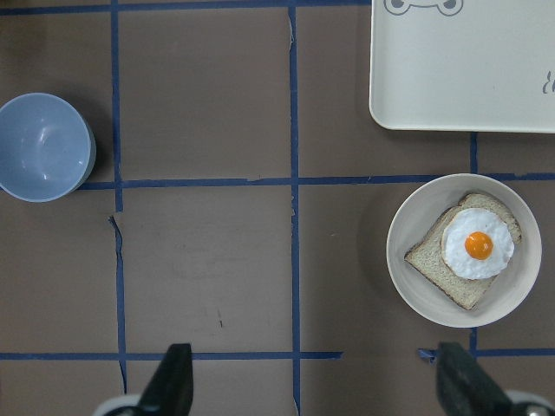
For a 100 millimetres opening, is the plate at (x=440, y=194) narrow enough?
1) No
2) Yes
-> 1)
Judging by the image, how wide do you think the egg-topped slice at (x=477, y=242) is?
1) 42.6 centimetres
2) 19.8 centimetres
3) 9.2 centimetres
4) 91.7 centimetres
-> 3)
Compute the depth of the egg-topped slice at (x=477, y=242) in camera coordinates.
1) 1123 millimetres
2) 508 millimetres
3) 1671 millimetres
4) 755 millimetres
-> 2)
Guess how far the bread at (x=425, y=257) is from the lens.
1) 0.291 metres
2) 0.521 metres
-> 2)
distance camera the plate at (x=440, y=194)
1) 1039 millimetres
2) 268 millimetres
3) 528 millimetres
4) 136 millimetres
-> 3)
